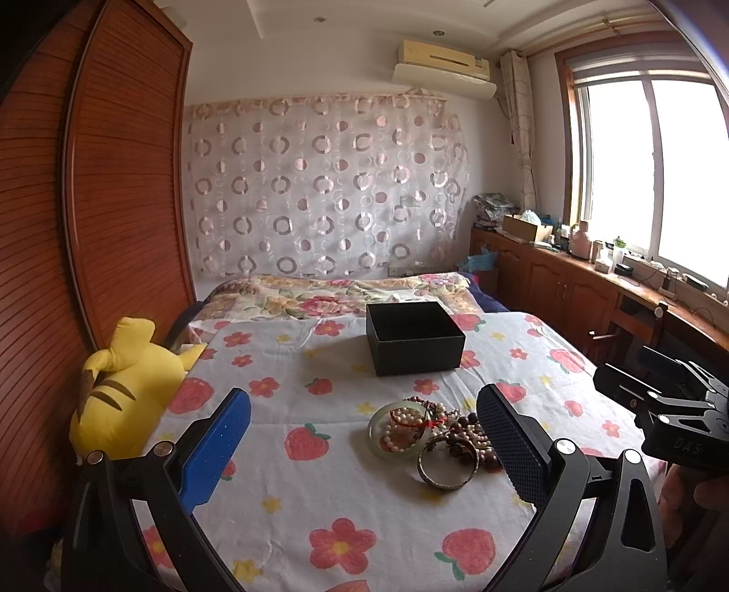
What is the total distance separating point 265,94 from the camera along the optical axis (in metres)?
1.596

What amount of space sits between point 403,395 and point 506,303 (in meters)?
1.843

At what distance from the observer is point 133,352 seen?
483mm

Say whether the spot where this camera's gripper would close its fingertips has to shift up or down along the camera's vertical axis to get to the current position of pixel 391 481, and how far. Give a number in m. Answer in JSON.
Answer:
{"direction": "down", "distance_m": 0.130}

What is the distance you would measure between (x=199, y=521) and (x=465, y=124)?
2679 mm

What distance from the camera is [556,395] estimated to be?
32.6 centimetres

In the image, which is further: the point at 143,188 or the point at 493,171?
the point at 493,171

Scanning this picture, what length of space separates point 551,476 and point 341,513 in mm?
208

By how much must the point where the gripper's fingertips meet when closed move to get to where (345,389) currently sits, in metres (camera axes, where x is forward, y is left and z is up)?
(0.232, 0.024, -0.070)

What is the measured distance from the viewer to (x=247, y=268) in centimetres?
212.0

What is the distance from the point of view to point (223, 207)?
6.194 ft

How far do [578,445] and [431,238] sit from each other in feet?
7.106

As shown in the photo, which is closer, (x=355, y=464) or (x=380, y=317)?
(x=355, y=464)

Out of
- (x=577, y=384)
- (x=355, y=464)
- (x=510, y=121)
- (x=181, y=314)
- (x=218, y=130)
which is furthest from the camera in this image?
(x=510, y=121)

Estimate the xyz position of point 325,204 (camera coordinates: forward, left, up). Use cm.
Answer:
(203.2, 29.6, 81.0)

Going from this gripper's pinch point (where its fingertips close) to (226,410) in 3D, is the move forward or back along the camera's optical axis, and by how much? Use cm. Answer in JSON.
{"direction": "back", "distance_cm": 4.1}

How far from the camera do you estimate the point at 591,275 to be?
3.641 feet

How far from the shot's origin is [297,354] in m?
0.436

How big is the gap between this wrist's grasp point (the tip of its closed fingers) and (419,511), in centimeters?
16.9

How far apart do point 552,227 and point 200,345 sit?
7.063 ft

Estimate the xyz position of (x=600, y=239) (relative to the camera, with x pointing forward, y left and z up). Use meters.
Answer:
(1.290, -1.526, 0.457)

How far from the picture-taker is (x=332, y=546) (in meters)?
0.168

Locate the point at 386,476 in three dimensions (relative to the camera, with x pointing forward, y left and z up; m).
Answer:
(0.239, -0.022, -0.162)

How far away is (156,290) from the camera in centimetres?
89.3

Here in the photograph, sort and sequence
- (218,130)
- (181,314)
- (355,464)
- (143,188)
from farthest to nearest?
1. (218,130)
2. (181,314)
3. (143,188)
4. (355,464)

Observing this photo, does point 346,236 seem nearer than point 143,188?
No

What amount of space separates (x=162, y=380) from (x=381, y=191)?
197.8 centimetres
